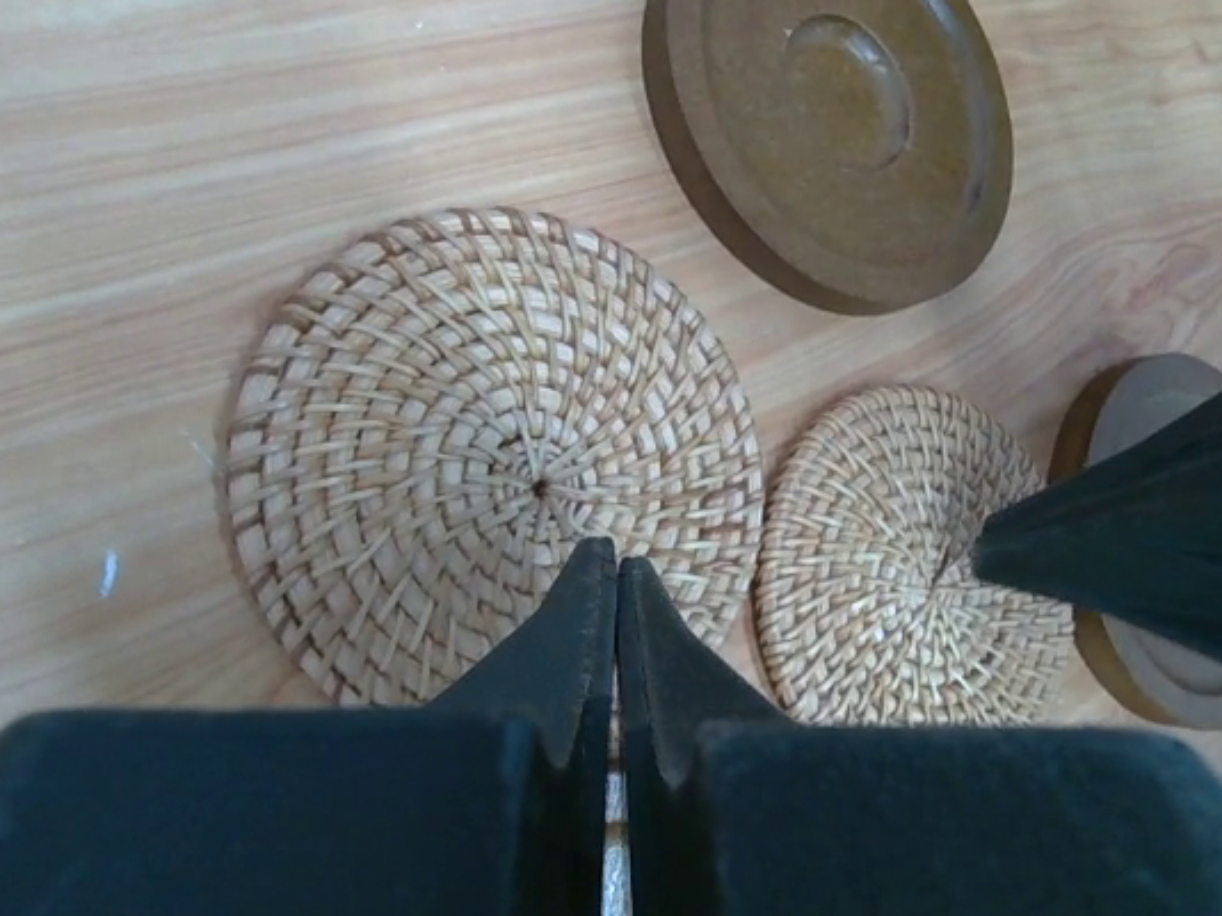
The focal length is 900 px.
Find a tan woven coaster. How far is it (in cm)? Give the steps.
Location: (485, 391)
Opposite edges: (230, 498), (742, 394)
Size in the image = √((742 - 230)² + (498 - 394)²) = 522 px
True size ≈ 10.7 cm
Depth = focal length × true size / size in the image = 900 × 10.7 / 522 = 18.4 cm
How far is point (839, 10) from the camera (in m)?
0.221
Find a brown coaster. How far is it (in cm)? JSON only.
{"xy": [825, 92], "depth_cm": 21.6}
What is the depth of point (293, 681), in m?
0.150
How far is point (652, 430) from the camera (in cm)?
18.9
